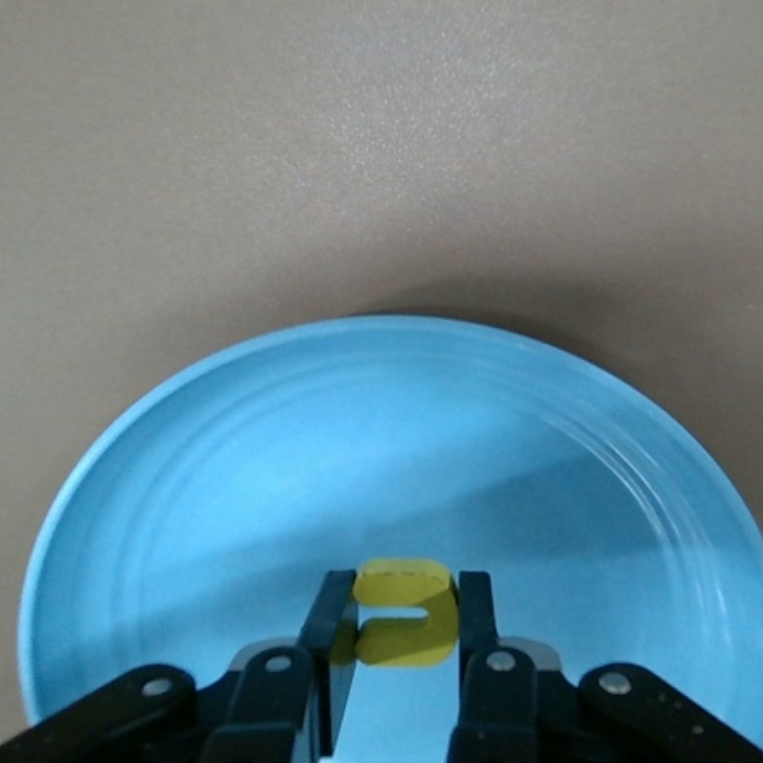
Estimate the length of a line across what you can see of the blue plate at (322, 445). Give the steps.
True size ≈ 17.2 cm
Edge pixels: (50, 510), (762, 540)
Apparent size = √((762 − 50)² + (540 − 510)²) = 713 px
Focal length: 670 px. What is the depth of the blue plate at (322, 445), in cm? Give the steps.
Depth = focal length × true size / apparent size = 670 × 17.2 / 713 = 16.2 cm
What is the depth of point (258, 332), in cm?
17.7
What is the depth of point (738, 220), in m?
0.169
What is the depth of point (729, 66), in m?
0.161
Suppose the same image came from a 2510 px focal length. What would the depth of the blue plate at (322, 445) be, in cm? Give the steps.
Depth = focal length × true size / apparent size = 2510 × 17.2 / 713 = 60.5 cm
